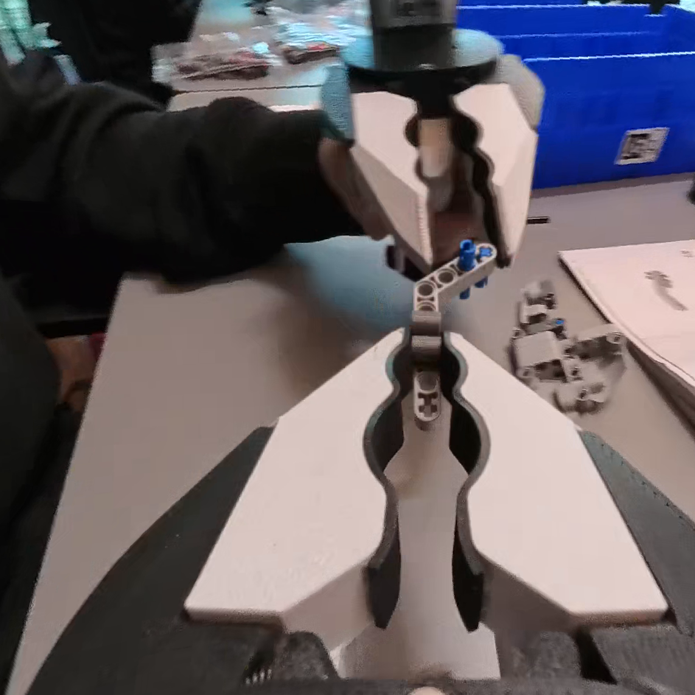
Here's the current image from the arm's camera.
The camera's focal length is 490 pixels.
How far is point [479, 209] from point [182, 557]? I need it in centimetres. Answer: approx 20.0 cm
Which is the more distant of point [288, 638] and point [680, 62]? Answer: It's point [680, 62].
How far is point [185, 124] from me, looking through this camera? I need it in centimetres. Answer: Its depth is about 32.9 cm.
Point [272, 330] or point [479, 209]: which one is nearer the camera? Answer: Looks like point [479, 209].
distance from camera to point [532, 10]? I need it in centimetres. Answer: Estimated at 51.1 cm.
